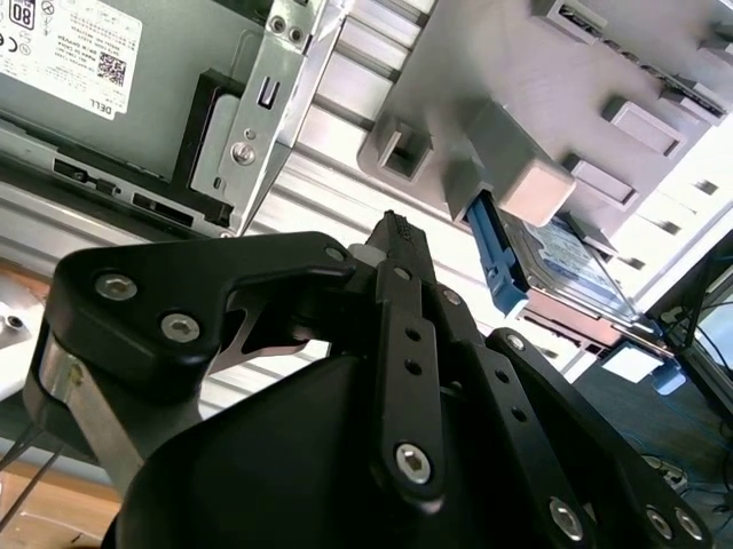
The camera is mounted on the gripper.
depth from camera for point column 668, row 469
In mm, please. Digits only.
1763
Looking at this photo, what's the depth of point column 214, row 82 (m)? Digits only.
0.169
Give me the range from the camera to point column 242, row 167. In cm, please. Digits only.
18.3
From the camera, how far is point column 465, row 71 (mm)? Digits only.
312
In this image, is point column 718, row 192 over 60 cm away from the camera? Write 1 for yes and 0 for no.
0
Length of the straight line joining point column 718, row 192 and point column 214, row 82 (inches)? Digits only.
15.2
